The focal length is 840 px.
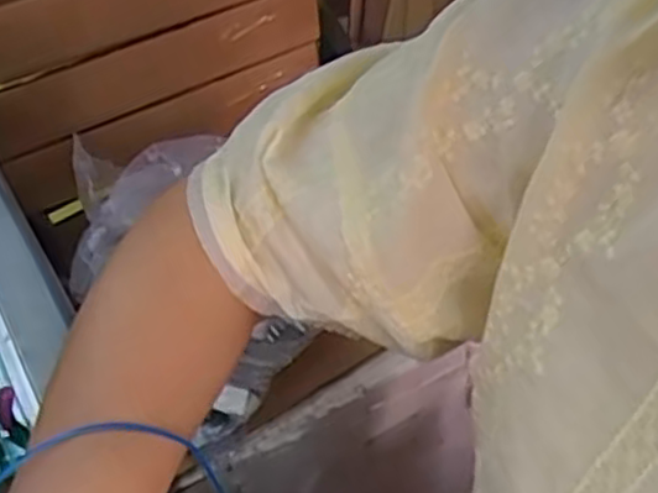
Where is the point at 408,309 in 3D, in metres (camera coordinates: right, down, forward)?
(0.030, 0.024, 0.324)

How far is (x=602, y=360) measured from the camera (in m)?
0.272

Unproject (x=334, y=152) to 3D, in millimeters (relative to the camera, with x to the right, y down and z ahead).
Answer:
(2, -38, 339)

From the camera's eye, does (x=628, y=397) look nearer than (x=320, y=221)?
Yes

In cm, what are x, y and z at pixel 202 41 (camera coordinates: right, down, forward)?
(-12.3, -19.9, 79.5)

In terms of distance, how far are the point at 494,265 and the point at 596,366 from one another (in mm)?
65

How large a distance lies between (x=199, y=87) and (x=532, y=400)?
1.975 ft

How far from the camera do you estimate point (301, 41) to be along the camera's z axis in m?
0.870

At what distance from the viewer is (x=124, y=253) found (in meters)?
0.370

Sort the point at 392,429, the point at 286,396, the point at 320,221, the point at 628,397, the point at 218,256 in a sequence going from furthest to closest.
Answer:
the point at 392,429, the point at 286,396, the point at 218,256, the point at 320,221, the point at 628,397

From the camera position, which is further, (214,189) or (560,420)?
(214,189)

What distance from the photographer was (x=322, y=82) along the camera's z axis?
1.215 feet

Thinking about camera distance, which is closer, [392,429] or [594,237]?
[594,237]

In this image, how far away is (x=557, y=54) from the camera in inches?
10.60

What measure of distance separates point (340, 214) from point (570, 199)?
89 millimetres

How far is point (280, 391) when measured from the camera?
67.8 centimetres

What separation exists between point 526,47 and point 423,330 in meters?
0.114

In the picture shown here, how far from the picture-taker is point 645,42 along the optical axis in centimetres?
24.6

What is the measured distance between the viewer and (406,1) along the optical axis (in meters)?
1.308

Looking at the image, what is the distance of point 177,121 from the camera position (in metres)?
0.833

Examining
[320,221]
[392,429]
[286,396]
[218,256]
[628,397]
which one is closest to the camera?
[628,397]

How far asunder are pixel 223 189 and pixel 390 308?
98 millimetres

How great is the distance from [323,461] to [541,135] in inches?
19.86
